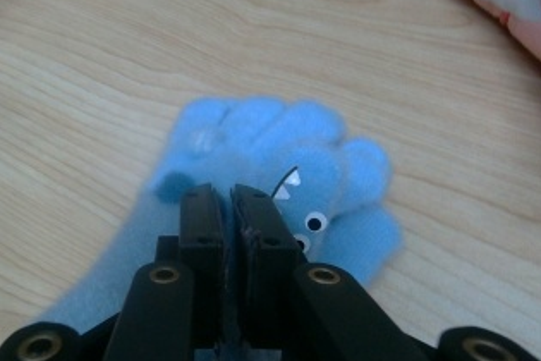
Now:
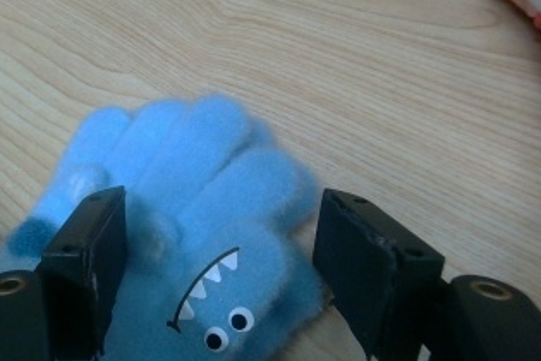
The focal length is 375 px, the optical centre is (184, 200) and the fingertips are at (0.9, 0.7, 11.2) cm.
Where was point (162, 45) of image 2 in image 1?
[202, 49]
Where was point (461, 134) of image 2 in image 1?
[459, 103]
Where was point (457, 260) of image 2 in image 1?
[475, 192]
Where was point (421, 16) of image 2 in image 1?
[412, 19]
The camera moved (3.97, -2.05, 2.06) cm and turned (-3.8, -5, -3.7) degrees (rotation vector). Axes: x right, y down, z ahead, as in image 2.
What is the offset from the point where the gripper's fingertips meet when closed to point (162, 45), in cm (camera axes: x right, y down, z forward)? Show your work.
In image 1: (202, 49)
Lens distortion: small
Without the rotation = (202, 49) rotated by (3.8, 5, 3.7) degrees = (247, 20)
Shift in x = 247 - 162 = 85 px
Pixels from centre = 247 - 184 = 63 px
Depth = (focal length · move right - pixels from centre · move ahead) / shift = (375 · 3.97 - 63 · 2.06) / 85 = (1488.75 - 129.78) / 85 = 1358.97 / 85 = 16.0 cm
Right of the camera = (x - centre x) · depth / focal length = (162 - 184) · 16.0 / 375 = -0.9 cm
Down from the camera = (y - centre y) · depth / focal length = (45 - 200) · 16.0 / 375 = -6.6 cm
Offset = (right, down, depth) - fingertips = (-0.9, -6.6, 16.0) - (0.9, 0.7, 11.2) = (-1.8, -7.3, 4.8) cm
Between the fingers? no
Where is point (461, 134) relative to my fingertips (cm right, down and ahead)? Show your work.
In image 1: (459, 103)
Lens distortion: small
Without the rotation = (459, 103) rotated by (3.8, 5, 3.7) degrees = (526, 89)
Shift in x = 526 - 461 = 65 px
Pixels from centre = 526 - 184 = 342 px
Depth = (focal length · move right - pixels from centre · move ahead) / shift = (375 · 3.97 - 342 · 2.06) / 65 = (1488.75 - 704.52) / 65 = 784.23 / 65 = 12.1 cm
Right of the camera = (x - centre x) · depth / focal length = (461 - 184) · 12.1 / 375 = 8.9 cm
Down from the camera = (y - centre y) · depth / focal length = (134 - 200) · 12.1 / 375 = -2.1 cm
Offset = (right, down, depth) - fingertips = (8.9, -2.1, 12.1) - (0.9, 0.7, 11.2) = (8.0, -2.8, 0.9) cm
Between the fingers? no
